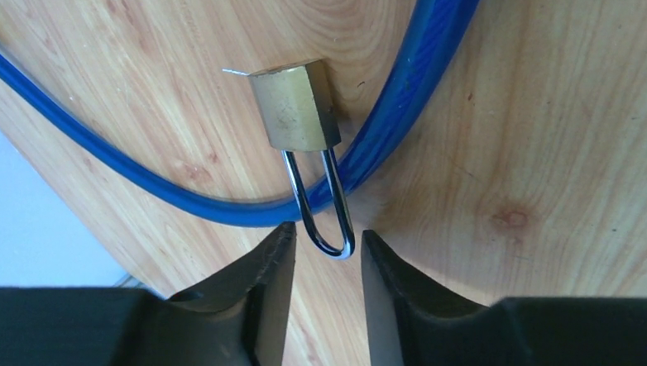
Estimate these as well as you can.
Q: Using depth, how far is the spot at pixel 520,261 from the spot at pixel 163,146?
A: 19.3 cm
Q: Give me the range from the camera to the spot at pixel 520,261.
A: 11.4 cm
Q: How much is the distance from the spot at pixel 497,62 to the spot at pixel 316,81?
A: 4.8 cm
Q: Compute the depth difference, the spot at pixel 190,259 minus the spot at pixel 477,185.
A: 23.3 cm
